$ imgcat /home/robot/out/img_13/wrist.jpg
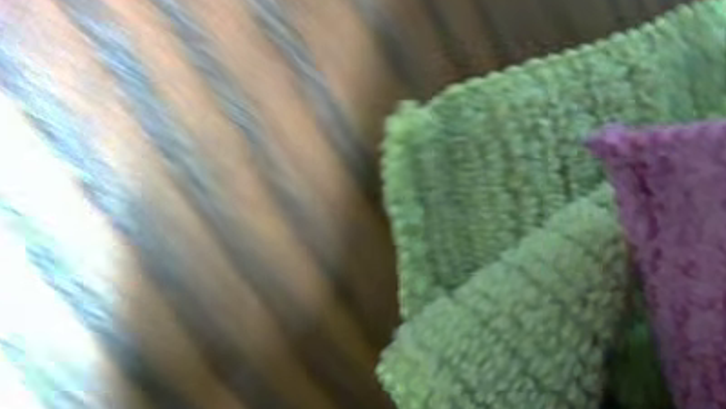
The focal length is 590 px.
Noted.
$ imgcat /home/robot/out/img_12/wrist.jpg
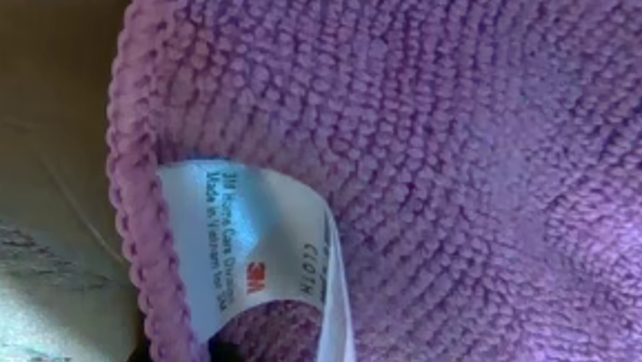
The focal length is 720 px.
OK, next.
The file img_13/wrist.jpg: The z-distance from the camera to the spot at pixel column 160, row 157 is 8.0 centimeters.
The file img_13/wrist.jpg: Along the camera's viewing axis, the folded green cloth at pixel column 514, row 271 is 9.0 centimeters out.
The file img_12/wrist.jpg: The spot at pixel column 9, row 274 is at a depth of 8.1 centimeters.
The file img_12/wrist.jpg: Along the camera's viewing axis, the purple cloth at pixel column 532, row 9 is 7.5 centimeters out.
